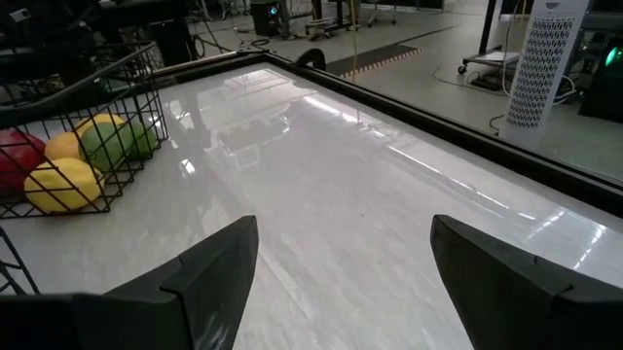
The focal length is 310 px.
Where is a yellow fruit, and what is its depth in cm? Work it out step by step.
Position in the image: (76, 170)
Edge pixels: (64, 158), (64, 211)
Span in pixels = 211 - 158 = 53 px
True span: about 5.4 cm
Depth = focal length * true span / span in pixels = 310 * 5.4 / 53 = 31.6 cm
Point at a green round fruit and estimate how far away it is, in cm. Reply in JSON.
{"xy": [104, 149], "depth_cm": 33.8}
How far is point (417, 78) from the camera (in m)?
3.05
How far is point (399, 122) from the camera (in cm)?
43.3
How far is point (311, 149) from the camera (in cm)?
39.3
